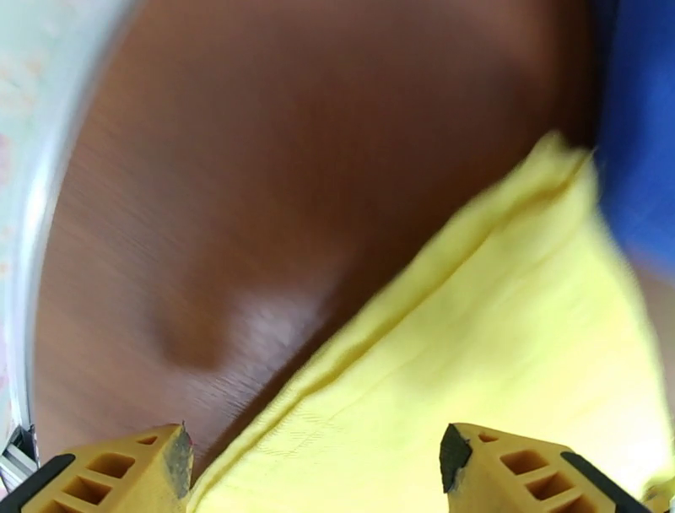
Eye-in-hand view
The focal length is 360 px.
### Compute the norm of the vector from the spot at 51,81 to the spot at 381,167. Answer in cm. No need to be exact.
Around 10 cm.

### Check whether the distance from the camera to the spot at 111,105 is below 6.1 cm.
no

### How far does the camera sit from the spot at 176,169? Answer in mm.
The depth is 84 mm.

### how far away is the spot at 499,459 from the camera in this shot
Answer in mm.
Around 65 mm.

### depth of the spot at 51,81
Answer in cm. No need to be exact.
Roughly 7 cm from the viewpoint.

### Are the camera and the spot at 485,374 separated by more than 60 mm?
yes

